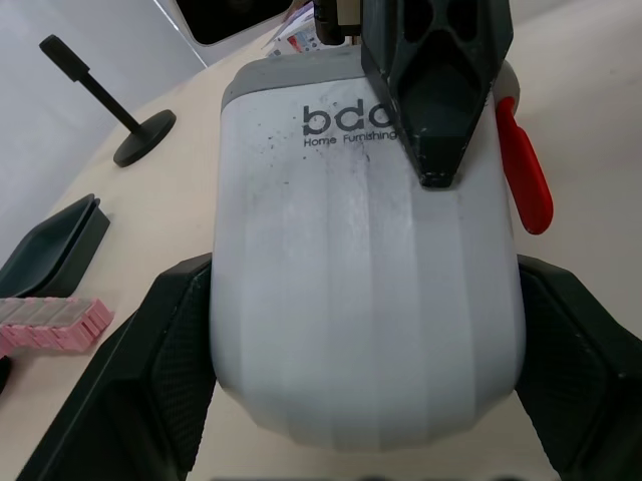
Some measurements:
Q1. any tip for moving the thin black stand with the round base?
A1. grip the upright post gently, keep it level

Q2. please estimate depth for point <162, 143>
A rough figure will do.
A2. 48 cm

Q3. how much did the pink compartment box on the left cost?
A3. can't tell from a photo

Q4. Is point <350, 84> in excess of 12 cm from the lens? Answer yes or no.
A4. no

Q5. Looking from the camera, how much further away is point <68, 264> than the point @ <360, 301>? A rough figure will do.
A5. 26 cm

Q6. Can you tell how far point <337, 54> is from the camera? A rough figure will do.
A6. 9 cm

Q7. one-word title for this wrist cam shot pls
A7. Grasp

